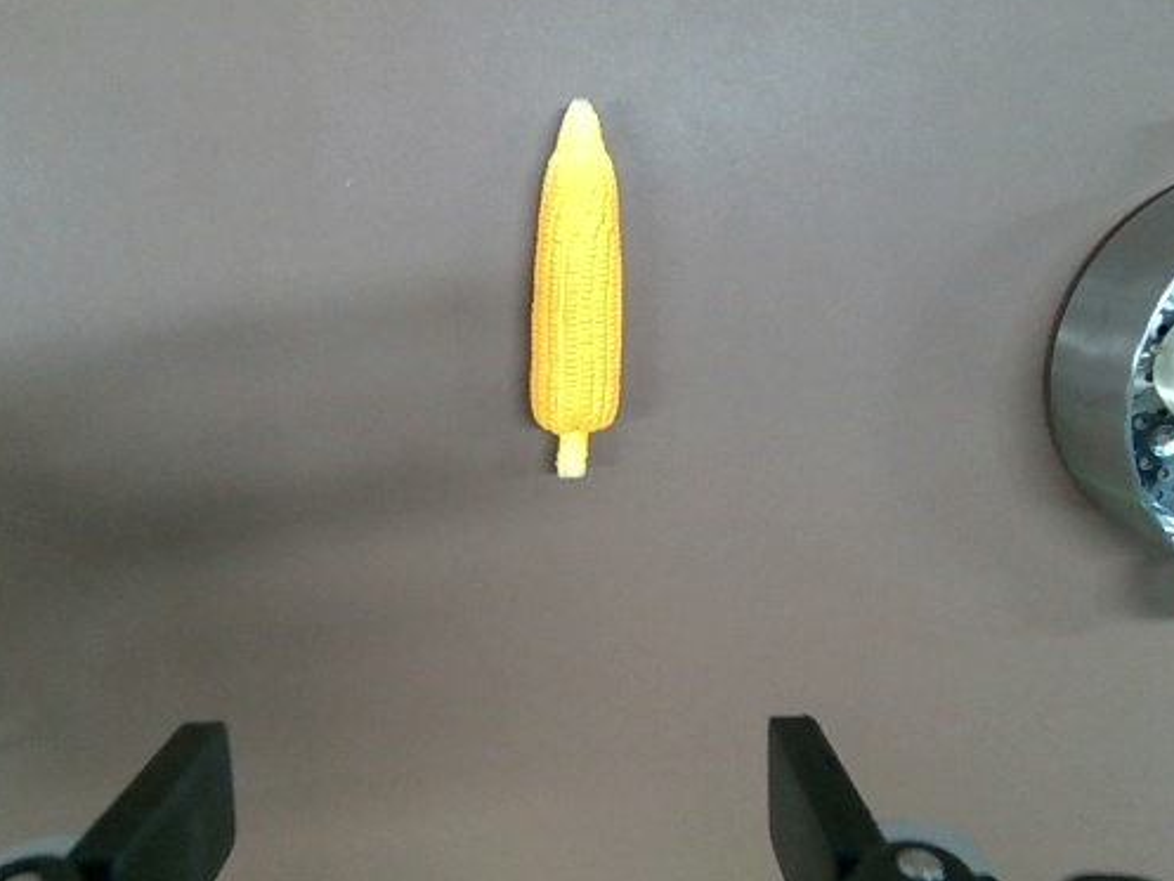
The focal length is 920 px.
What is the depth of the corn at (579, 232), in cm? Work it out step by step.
Physical size ≈ 20.9 cm
Endpoints: (572, 476), (583, 100)
Size in the image = √((583 − 572)² + (476 − 100)²) = 376 px
Distance from the camera = focal length × physical size / size in the image = 920 × 20.9 / 376 = 51.1 cm
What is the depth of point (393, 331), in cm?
53.4
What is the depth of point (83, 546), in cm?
56.1
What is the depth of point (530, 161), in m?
0.513
